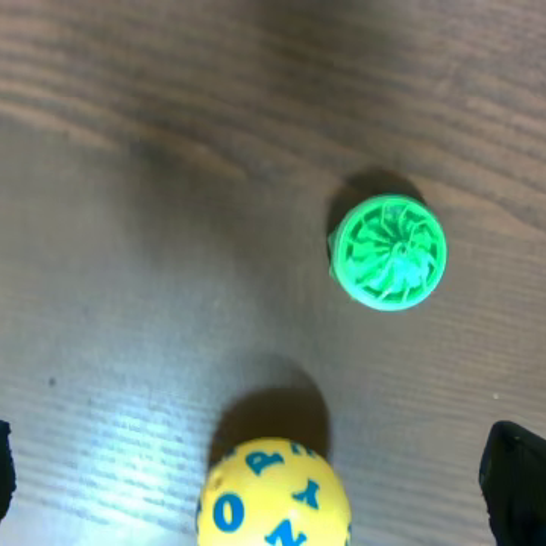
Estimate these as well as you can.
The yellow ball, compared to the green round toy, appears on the left side in the image.
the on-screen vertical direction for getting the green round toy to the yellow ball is down
